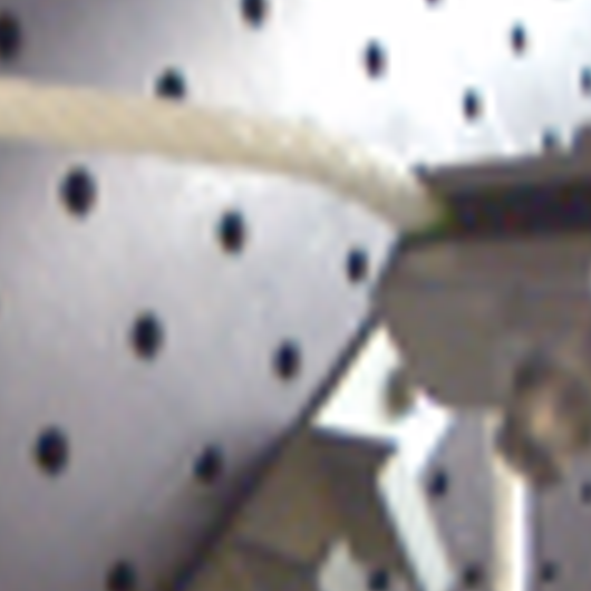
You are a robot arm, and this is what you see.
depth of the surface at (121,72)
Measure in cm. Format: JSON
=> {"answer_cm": 18.2}
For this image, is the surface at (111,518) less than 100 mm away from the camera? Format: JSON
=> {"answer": false}
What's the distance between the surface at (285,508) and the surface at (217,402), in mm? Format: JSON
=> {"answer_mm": 21}
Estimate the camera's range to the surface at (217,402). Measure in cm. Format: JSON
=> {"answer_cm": 20.0}
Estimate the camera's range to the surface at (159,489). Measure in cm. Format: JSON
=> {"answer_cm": 19.2}
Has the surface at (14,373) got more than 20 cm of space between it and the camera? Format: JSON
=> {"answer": false}
